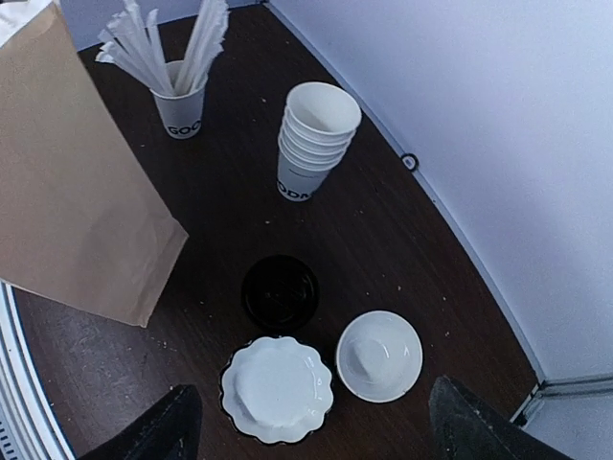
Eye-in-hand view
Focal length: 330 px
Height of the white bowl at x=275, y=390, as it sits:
0.03 metres
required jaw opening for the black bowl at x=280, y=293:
0.09 metres
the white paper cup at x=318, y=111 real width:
0.09 metres
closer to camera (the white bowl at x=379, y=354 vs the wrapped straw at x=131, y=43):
The wrapped straw
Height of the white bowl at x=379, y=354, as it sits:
0.06 metres
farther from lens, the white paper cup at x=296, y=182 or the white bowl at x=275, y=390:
The white paper cup
